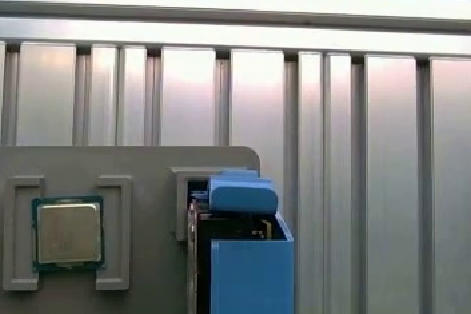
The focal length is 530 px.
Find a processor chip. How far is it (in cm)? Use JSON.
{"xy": [67, 222], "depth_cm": 26.9}
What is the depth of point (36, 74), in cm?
29.4
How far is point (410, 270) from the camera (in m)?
0.301
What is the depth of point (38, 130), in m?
0.291
